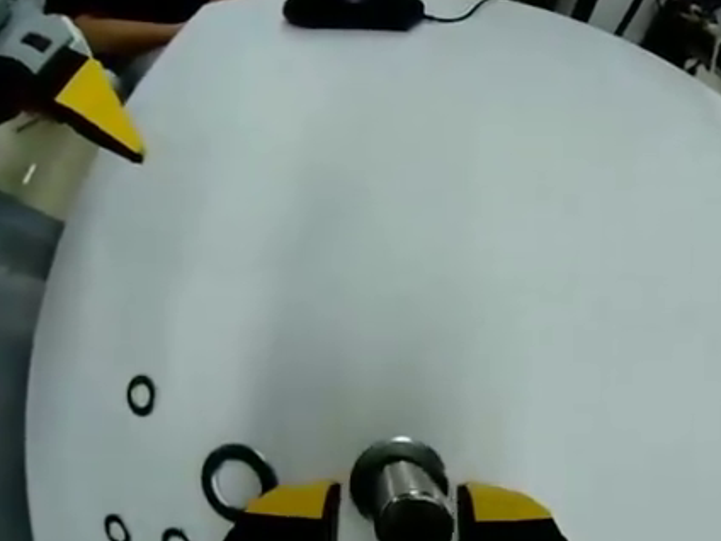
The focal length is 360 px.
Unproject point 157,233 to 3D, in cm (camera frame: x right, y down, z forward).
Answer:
(-11.0, -2.4, 17.5)

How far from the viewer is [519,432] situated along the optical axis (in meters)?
0.13

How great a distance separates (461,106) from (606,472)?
0.700 ft

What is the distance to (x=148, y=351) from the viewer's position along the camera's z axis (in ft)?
0.49

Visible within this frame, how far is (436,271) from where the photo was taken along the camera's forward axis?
0.16m

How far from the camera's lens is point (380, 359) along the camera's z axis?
14.4cm

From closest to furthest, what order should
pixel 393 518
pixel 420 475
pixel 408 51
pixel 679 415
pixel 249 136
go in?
pixel 393 518 < pixel 420 475 < pixel 679 415 < pixel 249 136 < pixel 408 51

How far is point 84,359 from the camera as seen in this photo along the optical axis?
0.15m

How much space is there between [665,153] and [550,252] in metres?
0.16

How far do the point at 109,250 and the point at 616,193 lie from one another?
0.30 metres

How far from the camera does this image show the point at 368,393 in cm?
13.9

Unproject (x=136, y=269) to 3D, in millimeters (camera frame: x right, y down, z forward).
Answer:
(-120, -5, 167)

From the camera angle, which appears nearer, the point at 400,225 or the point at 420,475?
the point at 420,475

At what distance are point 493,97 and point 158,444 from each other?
268 mm

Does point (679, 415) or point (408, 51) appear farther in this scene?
point (408, 51)

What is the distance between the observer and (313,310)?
6.04 inches

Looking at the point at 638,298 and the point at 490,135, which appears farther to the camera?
the point at 490,135

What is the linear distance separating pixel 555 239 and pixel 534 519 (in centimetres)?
13.6

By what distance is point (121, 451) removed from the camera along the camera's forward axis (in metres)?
0.13

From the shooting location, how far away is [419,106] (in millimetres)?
199

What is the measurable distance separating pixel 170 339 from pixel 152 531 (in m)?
0.10

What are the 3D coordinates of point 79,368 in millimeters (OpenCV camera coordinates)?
(-156, 45, 149)

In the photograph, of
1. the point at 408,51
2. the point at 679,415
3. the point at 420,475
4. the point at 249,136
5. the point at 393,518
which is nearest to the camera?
the point at 393,518
